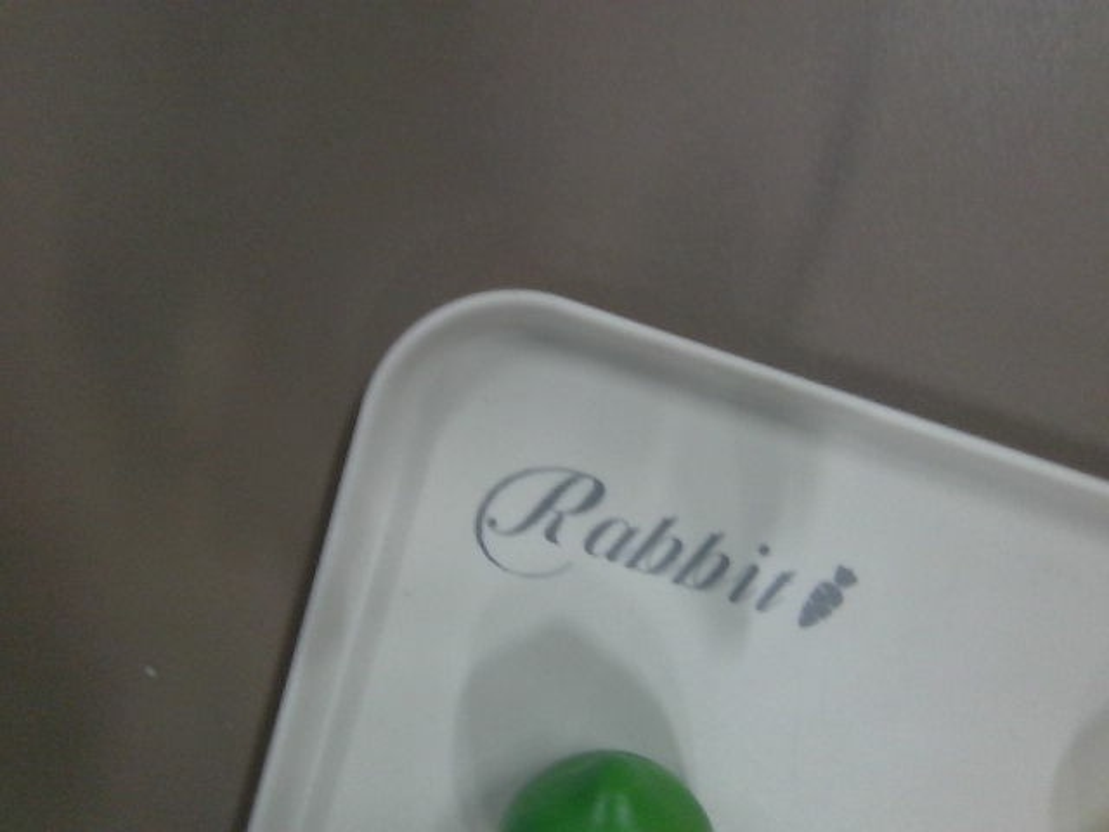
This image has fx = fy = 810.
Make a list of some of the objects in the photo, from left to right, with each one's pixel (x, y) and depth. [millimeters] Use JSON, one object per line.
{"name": "white tray", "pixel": [558, 527], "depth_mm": 189}
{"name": "green lime", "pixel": [607, 791], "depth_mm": 167}

